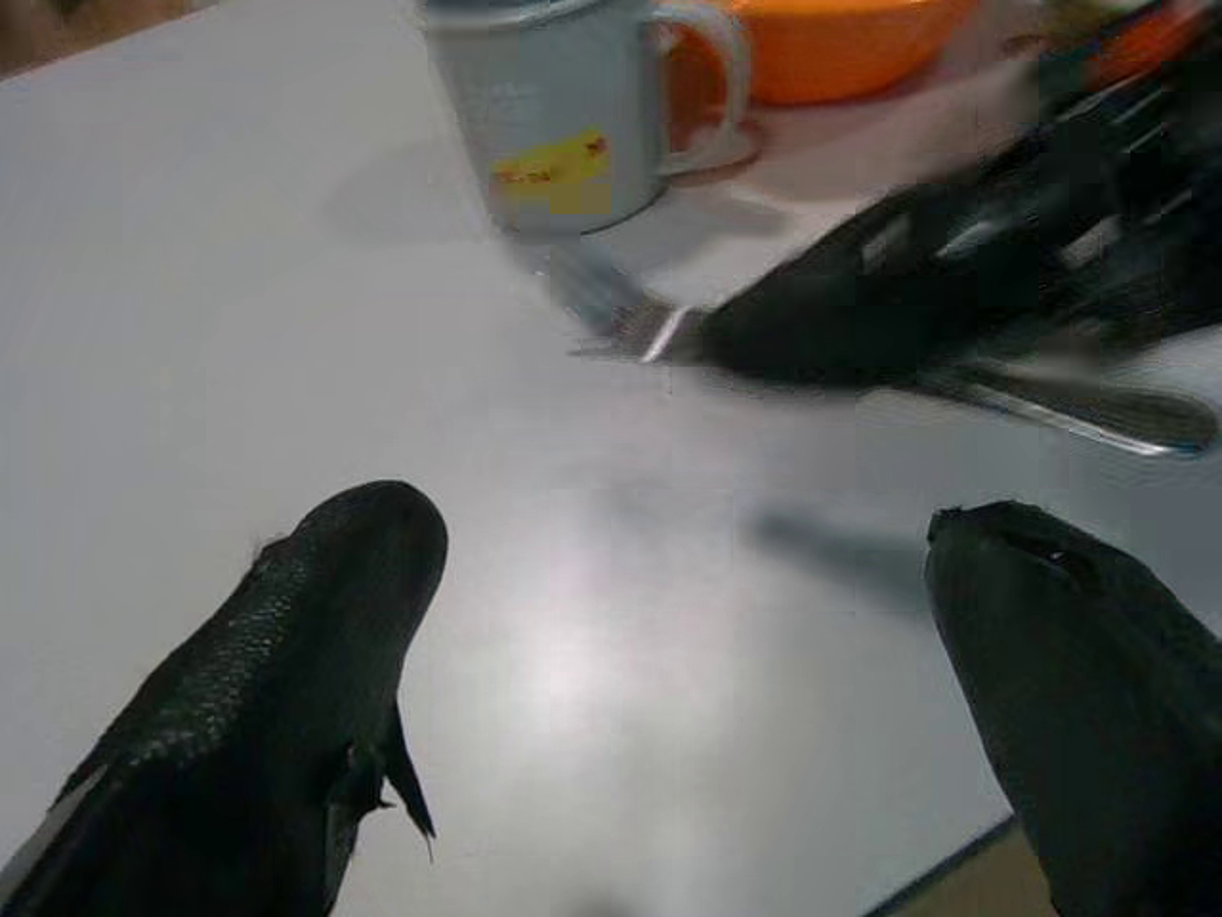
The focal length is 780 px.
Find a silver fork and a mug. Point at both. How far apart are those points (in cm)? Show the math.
Silver fork: at (638, 325), depth ≈ 24.8 cm
Mug: at (554, 81), depth ≈ 23.4 cm
Gap across the image ≈ 7.7 cm
Depth gap = 24.8 - 23.4 = 1.4 cm
Straight-line distance = √(gap across the image² + depth gap²) = √(7.7² + 1.4²) = 7.8 cm
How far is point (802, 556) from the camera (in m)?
0.19
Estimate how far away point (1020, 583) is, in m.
0.08
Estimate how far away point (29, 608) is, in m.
0.22
